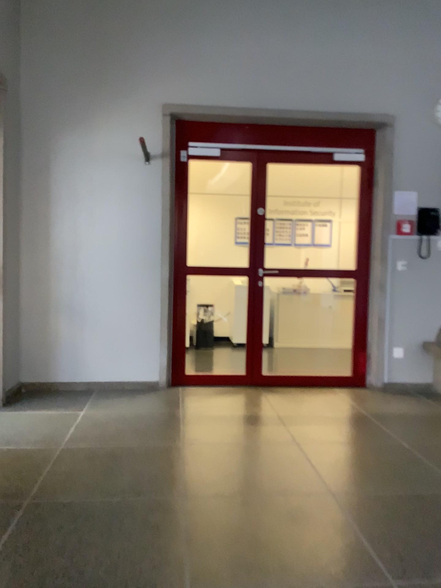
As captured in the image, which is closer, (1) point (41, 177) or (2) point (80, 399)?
(2) point (80, 399)

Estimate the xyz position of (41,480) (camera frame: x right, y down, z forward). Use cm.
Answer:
(-89, 96, 242)

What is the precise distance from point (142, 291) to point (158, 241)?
18.3 inches

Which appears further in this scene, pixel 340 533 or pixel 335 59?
pixel 335 59

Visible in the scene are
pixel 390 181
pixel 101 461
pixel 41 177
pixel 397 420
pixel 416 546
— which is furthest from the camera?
pixel 390 181

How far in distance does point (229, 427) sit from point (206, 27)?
11.0 feet

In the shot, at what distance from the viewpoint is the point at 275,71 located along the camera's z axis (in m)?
4.27

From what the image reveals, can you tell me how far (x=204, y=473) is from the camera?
2.54 m

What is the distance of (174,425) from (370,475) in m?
1.33

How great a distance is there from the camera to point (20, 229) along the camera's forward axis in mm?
4113

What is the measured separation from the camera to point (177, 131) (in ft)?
13.9

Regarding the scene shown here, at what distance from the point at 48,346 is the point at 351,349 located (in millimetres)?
2780

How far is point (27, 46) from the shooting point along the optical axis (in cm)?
405

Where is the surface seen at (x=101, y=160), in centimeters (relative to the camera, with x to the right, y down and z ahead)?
(-102, -109, 417)

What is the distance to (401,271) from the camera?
445 centimetres

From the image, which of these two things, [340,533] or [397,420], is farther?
[397,420]

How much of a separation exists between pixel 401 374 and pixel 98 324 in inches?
111

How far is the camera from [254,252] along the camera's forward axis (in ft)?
14.6

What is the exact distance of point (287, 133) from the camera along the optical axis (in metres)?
4.36

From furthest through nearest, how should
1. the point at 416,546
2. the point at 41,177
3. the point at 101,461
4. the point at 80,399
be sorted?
the point at 41,177, the point at 80,399, the point at 101,461, the point at 416,546

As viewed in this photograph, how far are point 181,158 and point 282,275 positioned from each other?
1.38 m

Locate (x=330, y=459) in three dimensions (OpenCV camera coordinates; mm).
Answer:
(634, 980, 2762)

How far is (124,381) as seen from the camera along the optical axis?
4273 millimetres
